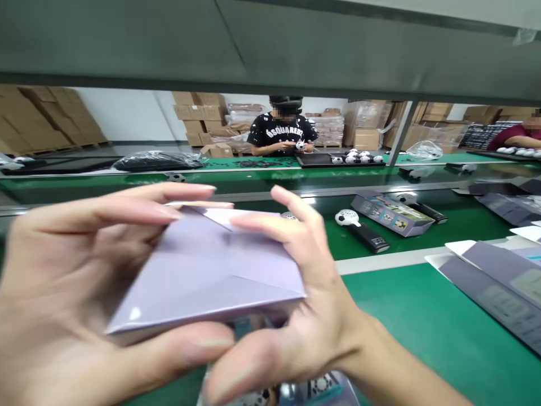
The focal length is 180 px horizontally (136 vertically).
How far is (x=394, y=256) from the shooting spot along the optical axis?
13.66 inches

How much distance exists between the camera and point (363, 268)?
0.34 metres

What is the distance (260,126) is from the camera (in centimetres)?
125.7

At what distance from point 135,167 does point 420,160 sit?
185.1 cm

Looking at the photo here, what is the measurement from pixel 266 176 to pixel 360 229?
1196 millimetres

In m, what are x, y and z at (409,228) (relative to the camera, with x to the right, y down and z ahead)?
(0.340, 0.085, 0.373)

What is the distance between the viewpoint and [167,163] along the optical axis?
108.8 cm

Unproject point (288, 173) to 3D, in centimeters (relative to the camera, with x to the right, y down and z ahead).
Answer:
(14.2, -30.7, 135.9)

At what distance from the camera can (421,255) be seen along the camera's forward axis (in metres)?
0.33

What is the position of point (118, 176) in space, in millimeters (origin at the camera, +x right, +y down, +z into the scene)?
(-770, -185, 1109)

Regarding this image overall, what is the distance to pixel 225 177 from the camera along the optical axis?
4.061 ft

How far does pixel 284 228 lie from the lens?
94mm

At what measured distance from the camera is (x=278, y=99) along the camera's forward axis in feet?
3.20

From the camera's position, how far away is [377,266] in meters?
0.34

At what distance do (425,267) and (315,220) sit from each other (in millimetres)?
379

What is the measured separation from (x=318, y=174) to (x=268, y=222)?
1156 millimetres
